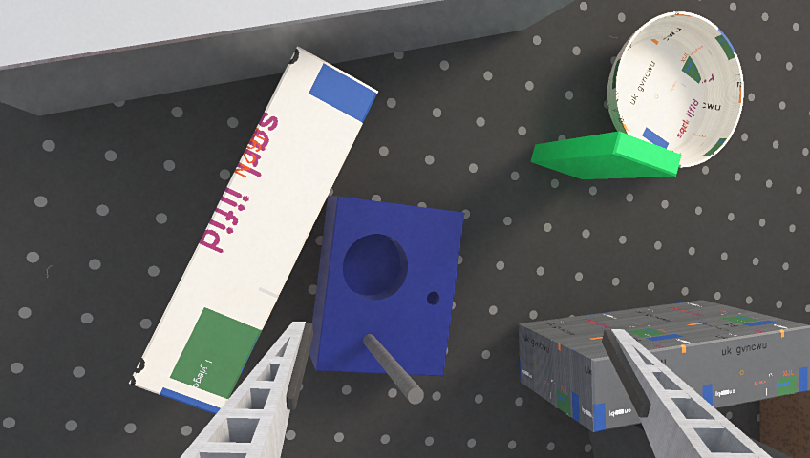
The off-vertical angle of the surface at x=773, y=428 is 0°.
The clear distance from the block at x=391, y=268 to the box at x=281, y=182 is 8 mm.
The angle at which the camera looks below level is 74°.
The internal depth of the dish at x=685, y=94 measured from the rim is 17 mm.
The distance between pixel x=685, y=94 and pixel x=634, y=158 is 105 mm.
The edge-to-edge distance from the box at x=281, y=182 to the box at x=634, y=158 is 92 mm.
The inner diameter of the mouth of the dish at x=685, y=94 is 72 mm.
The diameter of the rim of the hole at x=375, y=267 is 28 mm.
